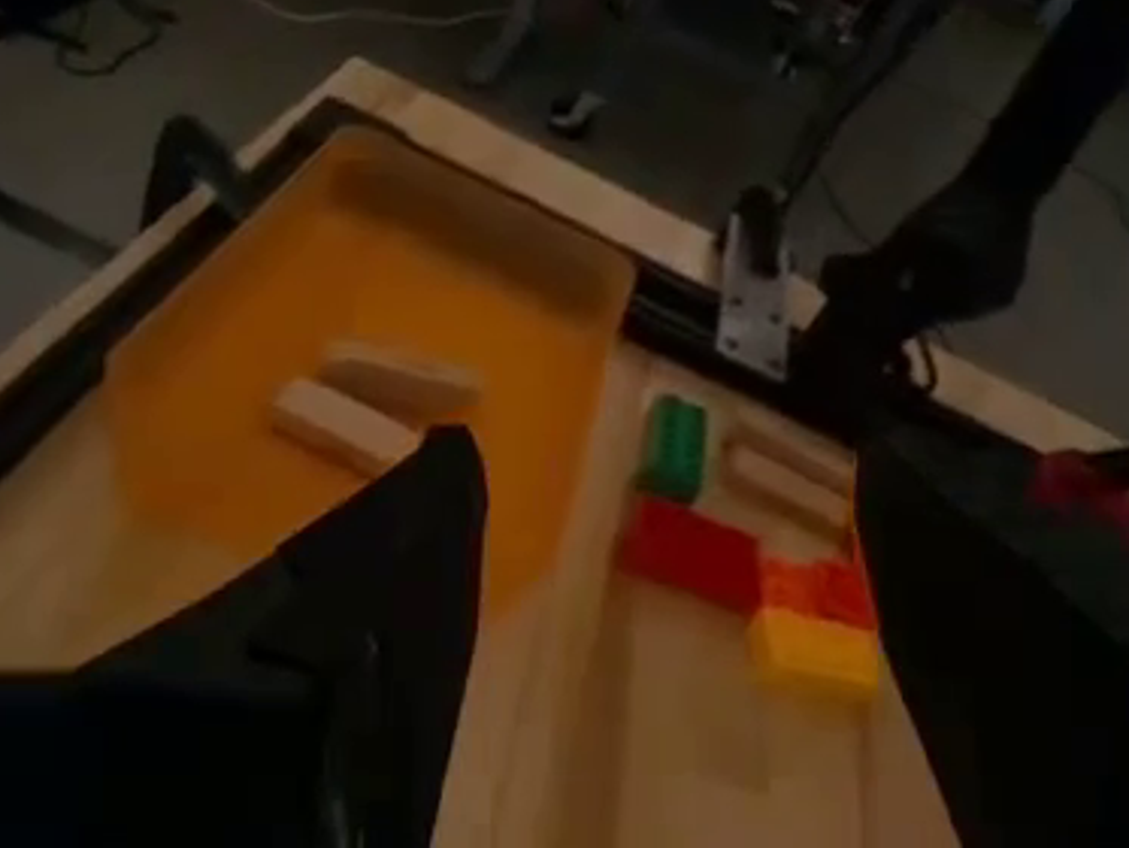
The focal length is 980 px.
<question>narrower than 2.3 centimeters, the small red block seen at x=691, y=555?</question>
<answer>No.</answer>
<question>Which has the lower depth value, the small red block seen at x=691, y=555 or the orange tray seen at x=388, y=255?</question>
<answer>The small red block.</answer>
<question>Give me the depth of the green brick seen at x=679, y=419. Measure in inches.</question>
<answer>~22.0 inches.</answer>
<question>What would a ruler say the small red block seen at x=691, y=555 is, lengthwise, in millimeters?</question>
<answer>~70 millimeters.</answer>
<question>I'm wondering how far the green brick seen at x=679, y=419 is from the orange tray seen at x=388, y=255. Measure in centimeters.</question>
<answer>~19.8 centimeters.</answer>
